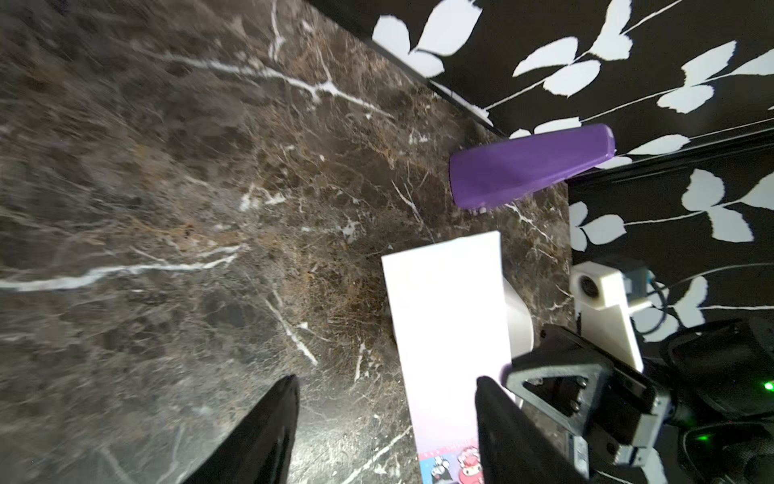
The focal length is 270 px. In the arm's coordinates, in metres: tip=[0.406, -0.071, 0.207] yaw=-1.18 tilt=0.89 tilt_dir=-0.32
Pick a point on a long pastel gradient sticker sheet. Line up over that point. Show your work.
Long pastel gradient sticker sheet: at (444, 279)
Where the gripper would land: (244, 324)
Offset right in the image: about 0.106 m
Offset up in the image: about 0.036 m
Image right, in the arm's axes = (cos(yaw), sin(yaw)) = (cos(-1.18), sin(-1.18)) = (0.381, -0.925)
Image up, in the arm's axes = (-sin(yaw), cos(yaw)) = (0.925, 0.381)
Move = offset right * image right + offset up * image up = 0.106 * (0.381, -0.925) + 0.036 * (0.925, 0.381) = (0.074, -0.084) m
Goal = tip + move = (0.406, -0.071) + (0.074, -0.084) = (0.480, -0.155) m
Distance to move = sqrt(0.074^2 + (-0.084)^2) = 0.112 m
Lined up already (within 0.02 m)? 0.112 >= 0.02, so no
